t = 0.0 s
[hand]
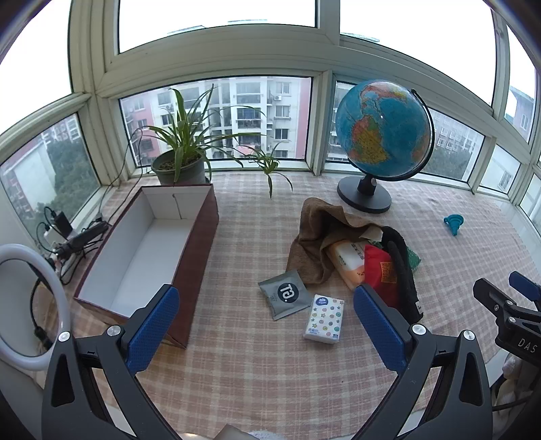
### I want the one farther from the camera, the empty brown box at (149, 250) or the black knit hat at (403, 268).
The empty brown box.

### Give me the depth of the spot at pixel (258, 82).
48.5 centimeters.

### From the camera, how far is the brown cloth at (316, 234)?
39.5 centimeters.

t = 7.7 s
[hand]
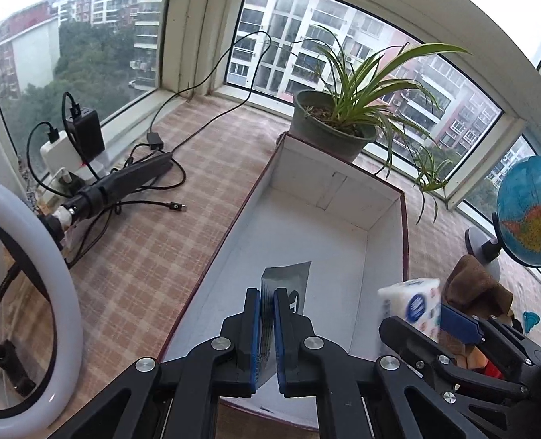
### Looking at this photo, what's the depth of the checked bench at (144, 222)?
28.7 centimeters.

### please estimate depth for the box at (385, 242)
29.8 centimeters.

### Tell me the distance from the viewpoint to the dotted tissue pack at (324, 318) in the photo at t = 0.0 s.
28.4 centimeters.

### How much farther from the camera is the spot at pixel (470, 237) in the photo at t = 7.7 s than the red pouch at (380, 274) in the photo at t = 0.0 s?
18.4 centimeters.

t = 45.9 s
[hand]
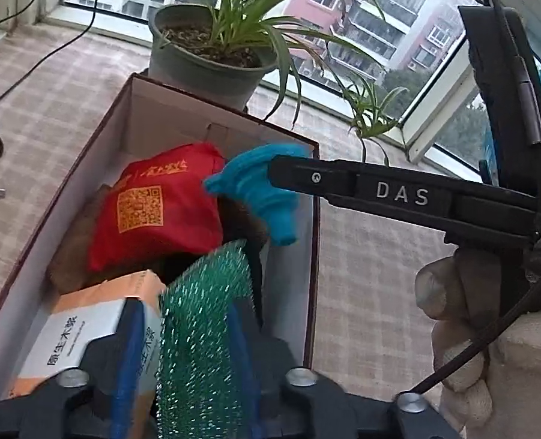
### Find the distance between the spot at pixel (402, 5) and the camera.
46.5 centimeters.

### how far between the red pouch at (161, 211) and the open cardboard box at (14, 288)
11.7 centimeters.

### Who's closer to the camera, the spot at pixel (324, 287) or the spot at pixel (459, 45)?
The spot at pixel (324, 287).

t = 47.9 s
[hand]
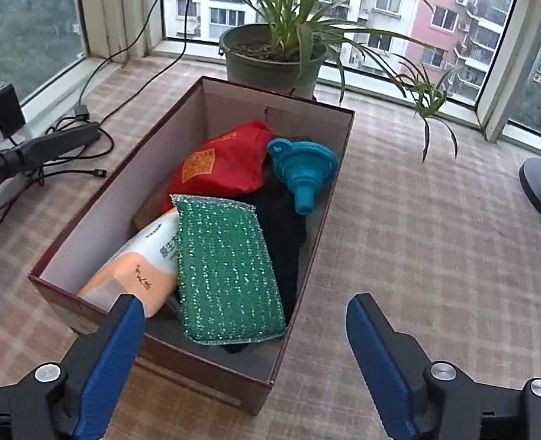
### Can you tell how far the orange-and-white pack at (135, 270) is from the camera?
22.3 centimeters.

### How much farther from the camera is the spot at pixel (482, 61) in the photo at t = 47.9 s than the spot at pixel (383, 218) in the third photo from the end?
18.2 centimeters.

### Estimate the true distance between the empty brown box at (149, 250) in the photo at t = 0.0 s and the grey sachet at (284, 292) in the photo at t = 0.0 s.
30.4 centimeters.

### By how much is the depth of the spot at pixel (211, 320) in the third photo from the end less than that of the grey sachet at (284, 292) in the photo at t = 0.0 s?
9.9 centimeters.

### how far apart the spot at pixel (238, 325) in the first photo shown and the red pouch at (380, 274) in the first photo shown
24.0 centimeters.

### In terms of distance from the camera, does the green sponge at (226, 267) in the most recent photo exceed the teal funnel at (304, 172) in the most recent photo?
No.

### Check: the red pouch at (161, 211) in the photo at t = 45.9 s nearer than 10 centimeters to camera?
No.

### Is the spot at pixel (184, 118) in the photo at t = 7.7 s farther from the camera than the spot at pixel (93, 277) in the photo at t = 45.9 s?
Yes.

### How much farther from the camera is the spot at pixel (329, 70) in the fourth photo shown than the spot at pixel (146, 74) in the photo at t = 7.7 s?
22.5 centimeters.

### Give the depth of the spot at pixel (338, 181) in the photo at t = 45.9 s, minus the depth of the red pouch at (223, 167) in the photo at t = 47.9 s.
-19.0 centimeters.

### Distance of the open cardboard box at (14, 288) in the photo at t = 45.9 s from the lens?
16.7 centimeters.

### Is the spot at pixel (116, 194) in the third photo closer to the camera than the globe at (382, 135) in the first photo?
Yes.

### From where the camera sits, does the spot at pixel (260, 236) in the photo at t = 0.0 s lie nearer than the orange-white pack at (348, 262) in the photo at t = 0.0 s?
No.

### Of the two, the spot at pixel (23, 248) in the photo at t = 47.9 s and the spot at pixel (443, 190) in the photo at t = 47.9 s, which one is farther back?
The spot at pixel (443, 190) in the photo at t = 47.9 s.

